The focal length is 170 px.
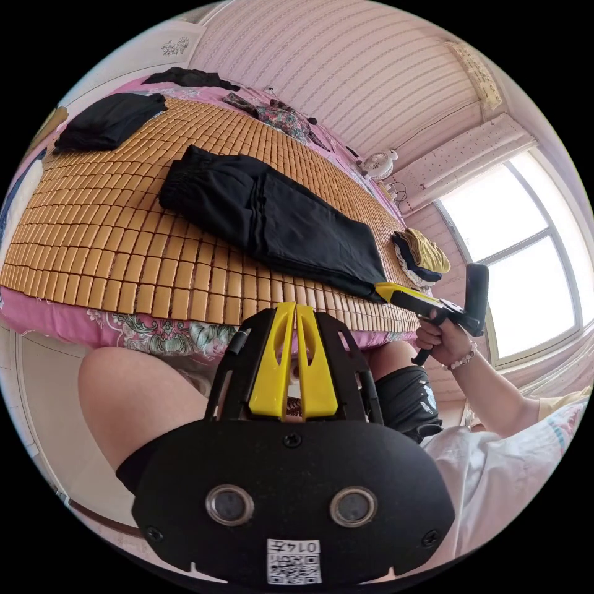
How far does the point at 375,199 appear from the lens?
91.6cm

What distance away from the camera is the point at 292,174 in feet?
1.471

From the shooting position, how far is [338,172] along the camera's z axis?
27.50 inches

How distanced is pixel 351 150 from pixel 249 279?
1.710 m

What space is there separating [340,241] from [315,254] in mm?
146

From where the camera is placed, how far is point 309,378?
2.85 inches

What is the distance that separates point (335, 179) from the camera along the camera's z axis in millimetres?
634

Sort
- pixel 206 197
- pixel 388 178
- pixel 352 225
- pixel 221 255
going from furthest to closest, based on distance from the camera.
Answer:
pixel 388 178 → pixel 352 225 → pixel 221 255 → pixel 206 197

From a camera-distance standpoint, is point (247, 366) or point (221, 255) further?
point (221, 255)

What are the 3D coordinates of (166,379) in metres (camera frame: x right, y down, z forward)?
(-0.159, 0.091, 0.159)

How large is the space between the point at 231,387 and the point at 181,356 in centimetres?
19.0

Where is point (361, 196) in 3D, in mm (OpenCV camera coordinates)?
(315, -540, 753)

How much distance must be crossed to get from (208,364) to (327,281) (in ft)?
0.853

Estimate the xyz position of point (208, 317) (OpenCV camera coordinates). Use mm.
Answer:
(-116, 18, 206)

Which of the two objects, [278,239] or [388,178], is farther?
[388,178]

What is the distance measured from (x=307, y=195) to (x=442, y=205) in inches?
83.25

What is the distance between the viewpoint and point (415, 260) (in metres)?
0.680

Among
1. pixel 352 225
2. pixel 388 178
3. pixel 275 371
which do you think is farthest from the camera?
pixel 388 178

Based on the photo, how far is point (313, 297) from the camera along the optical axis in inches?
12.73

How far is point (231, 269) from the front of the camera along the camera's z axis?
0.799ft

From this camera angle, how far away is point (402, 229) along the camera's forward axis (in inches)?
42.81

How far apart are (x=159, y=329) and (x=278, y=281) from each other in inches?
7.59

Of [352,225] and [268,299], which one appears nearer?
[268,299]
